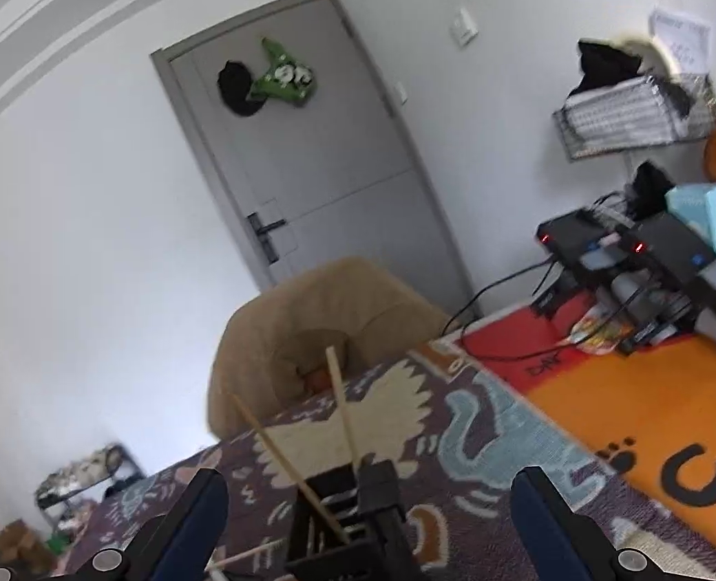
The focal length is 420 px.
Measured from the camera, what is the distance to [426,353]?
62.4cm

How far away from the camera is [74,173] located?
156.0cm

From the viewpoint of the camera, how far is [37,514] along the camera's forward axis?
5.618ft

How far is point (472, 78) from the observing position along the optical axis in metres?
1.07

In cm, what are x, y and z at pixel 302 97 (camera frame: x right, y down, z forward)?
(-22.7, -80.5, 161.6)

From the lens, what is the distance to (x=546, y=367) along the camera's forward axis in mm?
454

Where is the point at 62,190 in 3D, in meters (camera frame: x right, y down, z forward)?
(-1.331, -0.514, 1.558)

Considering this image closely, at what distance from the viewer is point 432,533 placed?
289mm

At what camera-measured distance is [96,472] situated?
1.55 metres

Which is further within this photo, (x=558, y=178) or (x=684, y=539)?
(x=558, y=178)

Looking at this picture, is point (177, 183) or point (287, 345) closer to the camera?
point (287, 345)

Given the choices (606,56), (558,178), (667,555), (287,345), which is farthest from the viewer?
(558,178)

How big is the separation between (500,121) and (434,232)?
2.813 feet

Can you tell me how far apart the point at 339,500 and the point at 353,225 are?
1644mm

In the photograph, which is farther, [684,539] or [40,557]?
[40,557]

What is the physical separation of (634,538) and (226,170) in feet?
5.89

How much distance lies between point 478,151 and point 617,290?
0.97m

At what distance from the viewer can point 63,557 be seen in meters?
0.45

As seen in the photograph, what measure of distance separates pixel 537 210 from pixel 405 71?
2.570ft

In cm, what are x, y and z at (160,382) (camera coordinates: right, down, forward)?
(-90.6, 39.3, 176.1)

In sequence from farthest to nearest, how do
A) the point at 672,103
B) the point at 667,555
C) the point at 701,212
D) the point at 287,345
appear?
the point at 287,345 → the point at 672,103 → the point at 701,212 → the point at 667,555

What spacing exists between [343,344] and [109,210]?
1.41 meters

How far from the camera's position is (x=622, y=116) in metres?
0.48
